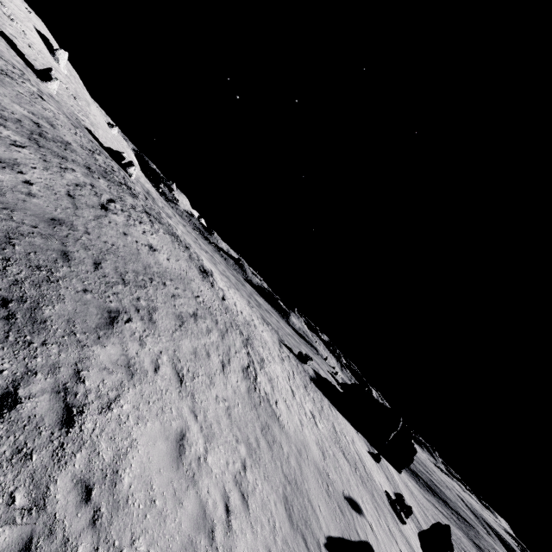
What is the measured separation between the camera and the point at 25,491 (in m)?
4.06

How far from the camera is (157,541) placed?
17.0 feet

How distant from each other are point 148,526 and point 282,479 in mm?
7441

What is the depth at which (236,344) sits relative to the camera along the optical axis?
17062 millimetres

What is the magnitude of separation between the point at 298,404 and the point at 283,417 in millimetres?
5372

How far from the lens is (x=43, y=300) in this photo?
6664 millimetres

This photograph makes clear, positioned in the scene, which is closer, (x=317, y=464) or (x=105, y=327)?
(x=105, y=327)

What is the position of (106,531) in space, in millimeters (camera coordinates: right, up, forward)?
(-2830, -4271, 4609)

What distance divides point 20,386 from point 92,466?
1.94 meters

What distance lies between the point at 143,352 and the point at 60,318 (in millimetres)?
2498

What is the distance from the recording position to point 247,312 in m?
30.6

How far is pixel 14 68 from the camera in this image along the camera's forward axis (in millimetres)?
21844

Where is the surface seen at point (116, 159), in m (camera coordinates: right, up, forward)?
(-26.05, 18.99, 45.19)

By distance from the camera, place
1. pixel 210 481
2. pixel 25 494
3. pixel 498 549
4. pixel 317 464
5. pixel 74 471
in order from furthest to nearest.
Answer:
pixel 498 549, pixel 317 464, pixel 210 481, pixel 74 471, pixel 25 494

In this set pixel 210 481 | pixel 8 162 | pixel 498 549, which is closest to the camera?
pixel 210 481

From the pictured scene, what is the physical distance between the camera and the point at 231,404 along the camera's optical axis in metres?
11.6

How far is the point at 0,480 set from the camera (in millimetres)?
3906

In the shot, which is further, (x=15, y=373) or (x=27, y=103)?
(x=27, y=103)

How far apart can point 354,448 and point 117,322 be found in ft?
103

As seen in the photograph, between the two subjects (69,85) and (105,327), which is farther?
(69,85)

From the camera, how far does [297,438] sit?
16.1 metres

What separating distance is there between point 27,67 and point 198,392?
4715 centimetres

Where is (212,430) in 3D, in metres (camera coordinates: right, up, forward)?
(-2.09, -5.11, 9.11)
